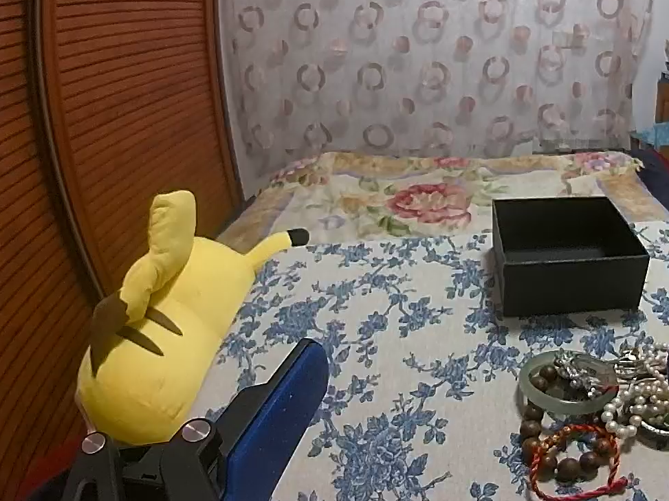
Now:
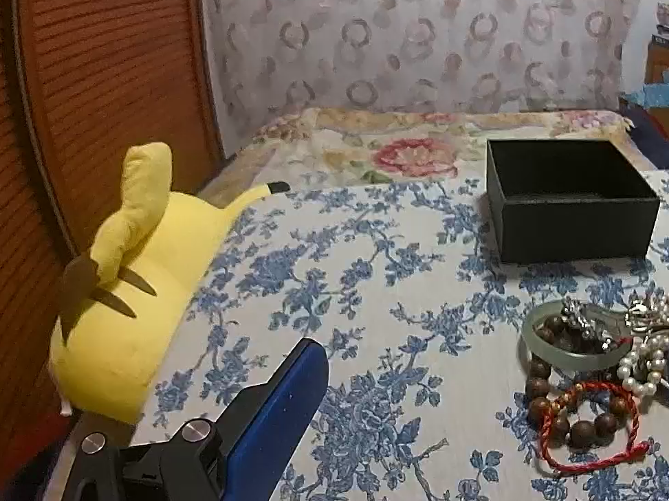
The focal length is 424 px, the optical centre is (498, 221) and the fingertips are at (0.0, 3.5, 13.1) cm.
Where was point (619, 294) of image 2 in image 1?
[610, 344]
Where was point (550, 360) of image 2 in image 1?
[543, 405]
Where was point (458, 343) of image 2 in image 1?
[462, 389]
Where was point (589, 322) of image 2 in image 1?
[579, 371]
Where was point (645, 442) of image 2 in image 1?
[625, 477]
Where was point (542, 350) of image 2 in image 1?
[536, 396]
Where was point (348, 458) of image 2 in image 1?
[364, 487]
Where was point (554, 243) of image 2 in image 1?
[551, 298]
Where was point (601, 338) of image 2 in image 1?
[588, 387]
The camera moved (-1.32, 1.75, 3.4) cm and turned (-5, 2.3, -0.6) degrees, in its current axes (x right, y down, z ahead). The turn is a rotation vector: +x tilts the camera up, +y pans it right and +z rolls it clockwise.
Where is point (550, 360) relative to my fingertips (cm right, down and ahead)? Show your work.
In image 1: (543, 405)
Lens distortion: noticeable, but triangulation still works here
With the camera's turn undone = (543, 405) rotated by (5, -2.3, 0.6) degrees = (523, 362)
Disparity in x = 523 - 550 = -27 px
Pixels from centre = 523 - 498 = 25 px
Depth = (focal length * move right - pixels from centre * move ahead) / disparity = (424 * (-1.32) - 25 * 3.4) / (-27) = (-559.68 - 85) / (-27) = -644.68 / (-27) = 23.9 cm
Right of the camera ~ 3.0 cm
Down from the camera ~ 8.2 cm
From the fingertips = (right, down, depth) - fingertips = (3.0, 8.2, 23.9) - (0.0, 3.5, 13.1) = (3.0, 4.7, 10.8) cm
Between the fingers? no
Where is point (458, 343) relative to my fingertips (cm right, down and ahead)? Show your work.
In image 1: (462, 389)
Lens distortion: too large to triangulate
Depth ~ 26.6 cm
Right of the camera ~ -2.6 cm
Down from the camera ~ 7.9 cm
From the fingertips = (right, down, depth) - fingertips = (-2.6, 7.9, 26.6) - (0.0, 3.5, 13.1) = (-2.6, 4.4, 13.5) cm
Between the fingers? no
